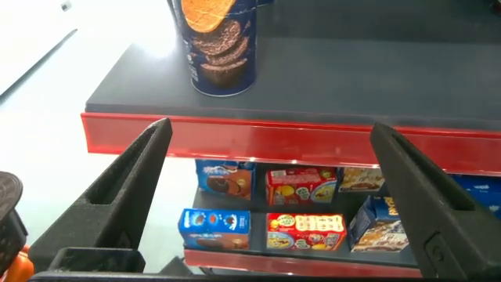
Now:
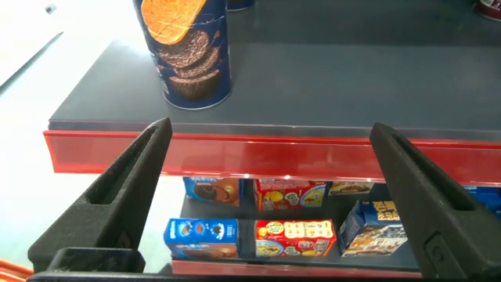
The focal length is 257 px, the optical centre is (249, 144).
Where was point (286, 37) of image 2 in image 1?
[306, 32]
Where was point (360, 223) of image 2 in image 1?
[371, 218]
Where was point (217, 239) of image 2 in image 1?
[230, 229]
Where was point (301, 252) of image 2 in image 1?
[311, 246]
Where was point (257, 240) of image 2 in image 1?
[269, 232]
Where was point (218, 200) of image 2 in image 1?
[230, 193]
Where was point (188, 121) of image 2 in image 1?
[216, 106]
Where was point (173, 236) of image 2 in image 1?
[187, 226]
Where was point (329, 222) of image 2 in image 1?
[339, 217]
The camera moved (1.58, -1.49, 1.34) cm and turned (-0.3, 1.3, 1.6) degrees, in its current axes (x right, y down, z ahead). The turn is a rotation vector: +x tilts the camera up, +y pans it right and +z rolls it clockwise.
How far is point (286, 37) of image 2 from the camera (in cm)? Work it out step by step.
Match in image 1: (306, 32)
Lens distortion: small
Without the rotation = (306, 32) rotated by (0.3, -1.3, -1.6) degrees = (297, 29)
Shift in x = 297 − 286 = 11 px
Pixels from centre = 297 − 249 = 48 px
Depth = (focal length × move right − pixels from centre × move ahead) ÷ shift = (257 × 1.58 − 48 × 1.34) ÷ 11 = (406.06 − 64.32) ÷ 11 = 341.74 ÷ 11 = 31.1 cm
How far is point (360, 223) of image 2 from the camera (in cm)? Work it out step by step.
Match in image 1: (371, 218)
Lens distortion: small
Without the rotation = (371, 218) rotated by (0.3, -1.3, -1.6) degrees = (366, 212)
Shift in y = 212 − 223 = -11 px
Pixels from centre = 212 − 144 = 68 px
Depth = (focal length × move down − pixels from centre × move ahead) ÷ shift = (257 × (-1.49) − 68 × 1.34) ÷ (-11) = (-382.93 − 91.12) ÷ (-11) = -474.05 ÷ (-11) = 43.1 cm
